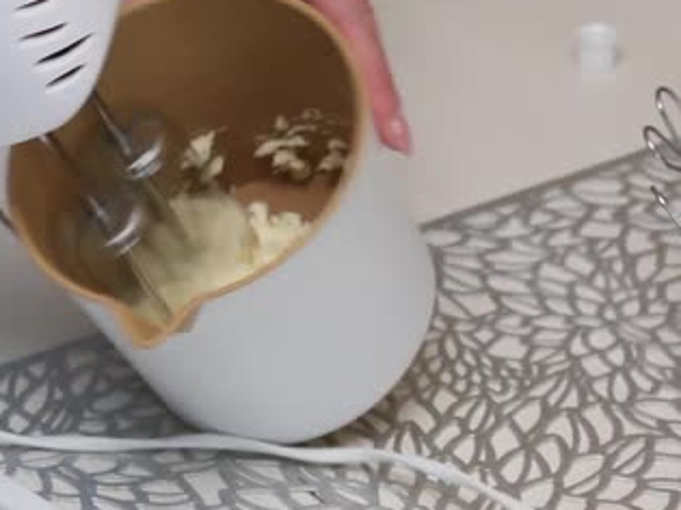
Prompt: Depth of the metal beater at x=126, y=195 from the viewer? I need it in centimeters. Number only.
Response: 100.4

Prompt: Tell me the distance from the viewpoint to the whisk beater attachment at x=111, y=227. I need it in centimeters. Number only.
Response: 99.7

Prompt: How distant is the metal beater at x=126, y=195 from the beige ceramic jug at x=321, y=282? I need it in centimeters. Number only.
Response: 9.8

